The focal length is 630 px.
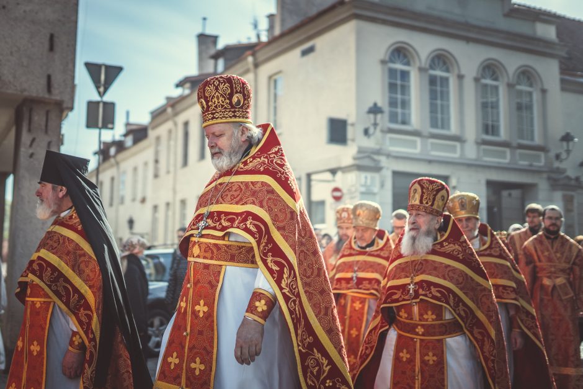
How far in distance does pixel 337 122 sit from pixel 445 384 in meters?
12.7

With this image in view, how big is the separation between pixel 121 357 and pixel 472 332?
8.97 feet

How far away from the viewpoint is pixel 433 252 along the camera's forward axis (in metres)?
5.27

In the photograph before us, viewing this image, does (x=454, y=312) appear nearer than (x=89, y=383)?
No

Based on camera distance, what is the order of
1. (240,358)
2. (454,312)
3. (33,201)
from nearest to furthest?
(240,358) < (454,312) < (33,201)

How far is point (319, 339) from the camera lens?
12.1ft

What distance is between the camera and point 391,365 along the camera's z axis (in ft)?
17.4

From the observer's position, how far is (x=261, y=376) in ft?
11.9

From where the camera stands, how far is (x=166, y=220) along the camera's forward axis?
31891 millimetres

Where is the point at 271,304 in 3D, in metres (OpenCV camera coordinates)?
(-0.11, 0.62, 3.55)

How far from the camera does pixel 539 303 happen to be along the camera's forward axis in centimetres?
849

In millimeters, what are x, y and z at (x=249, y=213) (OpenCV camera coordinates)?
(-248, 110, 3746)

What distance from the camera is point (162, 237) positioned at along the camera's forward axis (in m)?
32.5

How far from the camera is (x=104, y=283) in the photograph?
4402 millimetres

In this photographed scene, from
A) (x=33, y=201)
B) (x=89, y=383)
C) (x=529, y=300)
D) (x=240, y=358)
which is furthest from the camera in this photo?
(x=33, y=201)

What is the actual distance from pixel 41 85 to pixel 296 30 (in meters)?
13.2

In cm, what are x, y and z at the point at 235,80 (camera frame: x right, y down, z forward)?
(-35, -71, 397)

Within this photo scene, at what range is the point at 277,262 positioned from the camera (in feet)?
12.0

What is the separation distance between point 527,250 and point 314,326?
5.93 metres

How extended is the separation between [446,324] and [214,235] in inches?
91.5

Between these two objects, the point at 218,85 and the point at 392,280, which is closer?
the point at 218,85

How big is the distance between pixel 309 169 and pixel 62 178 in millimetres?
15121

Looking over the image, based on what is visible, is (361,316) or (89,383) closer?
(89,383)
